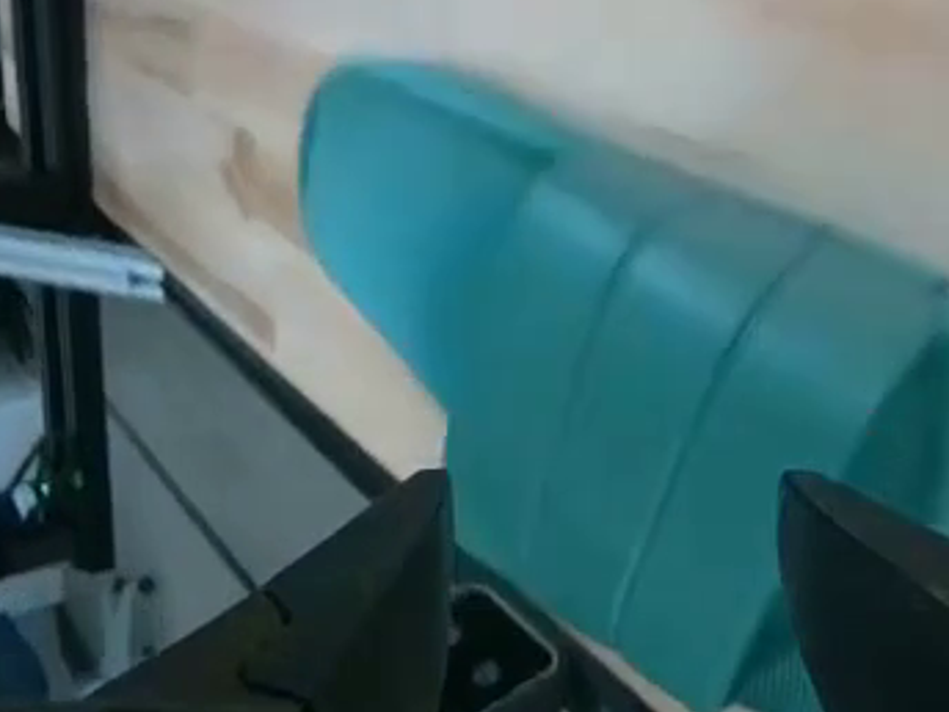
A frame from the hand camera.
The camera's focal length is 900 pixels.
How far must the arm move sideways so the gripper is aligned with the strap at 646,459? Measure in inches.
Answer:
Right 0.2 inches
